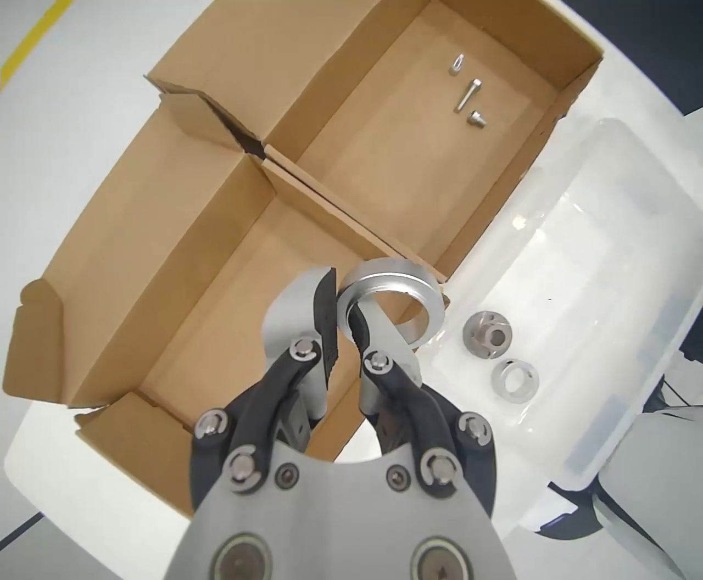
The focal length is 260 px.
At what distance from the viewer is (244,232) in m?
0.299

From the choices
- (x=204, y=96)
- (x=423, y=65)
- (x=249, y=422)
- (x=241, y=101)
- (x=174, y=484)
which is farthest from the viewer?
(x=423, y=65)

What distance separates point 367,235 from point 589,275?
0.298 m

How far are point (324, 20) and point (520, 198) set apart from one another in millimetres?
295

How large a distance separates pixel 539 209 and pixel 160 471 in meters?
0.430

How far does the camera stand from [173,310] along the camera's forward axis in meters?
0.280

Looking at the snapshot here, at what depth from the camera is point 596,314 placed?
31.5cm

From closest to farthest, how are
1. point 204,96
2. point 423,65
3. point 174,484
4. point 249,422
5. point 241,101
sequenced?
point 249,422 → point 204,96 → point 174,484 → point 241,101 → point 423,65

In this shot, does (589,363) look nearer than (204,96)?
No

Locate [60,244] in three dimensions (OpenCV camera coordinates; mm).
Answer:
(-420, -73, 362)

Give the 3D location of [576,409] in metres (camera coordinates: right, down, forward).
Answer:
(0.275, 0.136, 0.291)

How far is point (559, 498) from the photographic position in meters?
0.658

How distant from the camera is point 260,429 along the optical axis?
0.223 feet

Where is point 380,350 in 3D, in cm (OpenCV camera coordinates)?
(1.3, 2.0, 9.3)

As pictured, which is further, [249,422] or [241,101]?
[241,101]

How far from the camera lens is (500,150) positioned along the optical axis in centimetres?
30.9

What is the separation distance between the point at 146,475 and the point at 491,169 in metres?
0.498

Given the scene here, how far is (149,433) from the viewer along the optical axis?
0.878ft

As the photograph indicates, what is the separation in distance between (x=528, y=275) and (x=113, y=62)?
2.282 ft

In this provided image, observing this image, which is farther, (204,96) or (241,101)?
(241,101)

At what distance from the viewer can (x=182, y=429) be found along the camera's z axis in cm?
28.8

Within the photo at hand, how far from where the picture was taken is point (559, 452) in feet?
0.843

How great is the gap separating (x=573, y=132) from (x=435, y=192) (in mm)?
205
